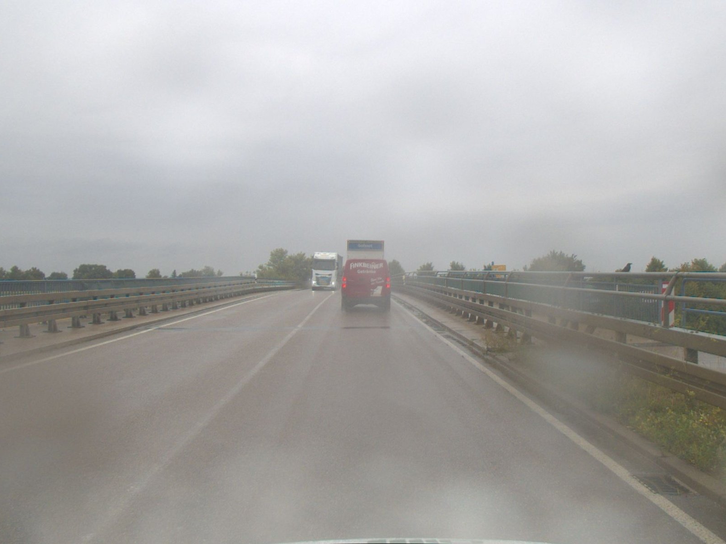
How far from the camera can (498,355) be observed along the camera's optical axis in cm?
1269

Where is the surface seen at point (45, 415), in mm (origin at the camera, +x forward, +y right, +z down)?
(7620, -3248, 1407)

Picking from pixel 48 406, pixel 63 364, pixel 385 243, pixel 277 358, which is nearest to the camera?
pixel 48 406

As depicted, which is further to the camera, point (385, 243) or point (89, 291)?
point (385, 243)

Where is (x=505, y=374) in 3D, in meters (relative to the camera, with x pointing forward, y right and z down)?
(10.77, 2.11, 1.44)

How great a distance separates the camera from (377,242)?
49630mm

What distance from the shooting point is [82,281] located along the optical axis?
65.5 ft

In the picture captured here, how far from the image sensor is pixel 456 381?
10220mm

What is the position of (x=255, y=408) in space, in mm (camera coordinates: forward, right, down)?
(8159, -1190, 1443)

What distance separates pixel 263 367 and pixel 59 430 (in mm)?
4797

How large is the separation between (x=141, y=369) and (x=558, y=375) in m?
6.11

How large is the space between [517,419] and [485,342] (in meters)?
5.93

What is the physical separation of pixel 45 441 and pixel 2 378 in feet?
13.5

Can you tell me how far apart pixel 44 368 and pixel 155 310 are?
42.7ft

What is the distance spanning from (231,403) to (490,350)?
6414 millimetres

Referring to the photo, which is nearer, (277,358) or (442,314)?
(277,358)

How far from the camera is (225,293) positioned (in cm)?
3736

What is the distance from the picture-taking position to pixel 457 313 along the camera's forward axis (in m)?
24.2

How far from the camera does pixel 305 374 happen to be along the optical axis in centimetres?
1060

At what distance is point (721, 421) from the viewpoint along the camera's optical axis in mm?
6395

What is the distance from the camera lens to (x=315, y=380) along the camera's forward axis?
399 inches

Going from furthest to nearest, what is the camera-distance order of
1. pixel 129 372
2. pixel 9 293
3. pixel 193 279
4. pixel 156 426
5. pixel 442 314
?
pixel 193 279
pixel 442 314
pixel 9 293
pixel 129 372
pixel 156 426

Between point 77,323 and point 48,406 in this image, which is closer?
point 48,406
